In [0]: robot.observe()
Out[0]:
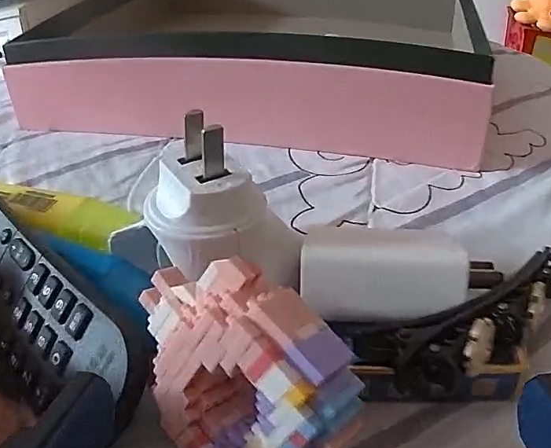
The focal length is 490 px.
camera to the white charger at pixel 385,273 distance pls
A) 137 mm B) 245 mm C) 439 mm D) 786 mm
A
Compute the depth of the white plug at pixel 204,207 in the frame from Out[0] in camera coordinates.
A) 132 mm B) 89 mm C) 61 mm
A
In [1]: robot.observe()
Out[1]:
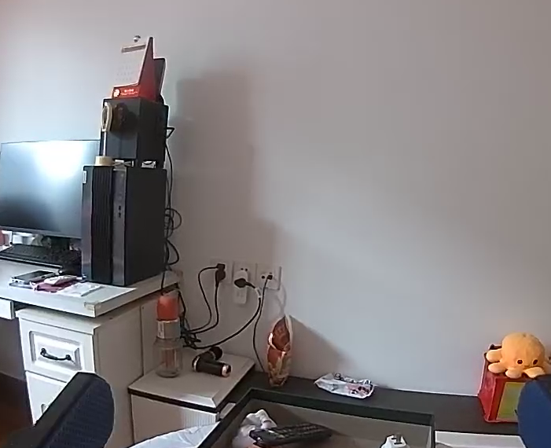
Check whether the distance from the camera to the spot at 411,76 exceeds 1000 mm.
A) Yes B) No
A
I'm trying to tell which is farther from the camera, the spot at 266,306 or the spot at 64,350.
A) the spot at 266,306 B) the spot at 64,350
A
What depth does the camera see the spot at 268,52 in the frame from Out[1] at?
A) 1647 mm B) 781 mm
A
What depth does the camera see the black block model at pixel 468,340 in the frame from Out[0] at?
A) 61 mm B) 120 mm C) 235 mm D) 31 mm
B
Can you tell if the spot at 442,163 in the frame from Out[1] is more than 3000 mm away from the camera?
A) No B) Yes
A
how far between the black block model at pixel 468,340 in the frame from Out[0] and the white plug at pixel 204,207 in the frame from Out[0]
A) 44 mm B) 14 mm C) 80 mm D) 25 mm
C
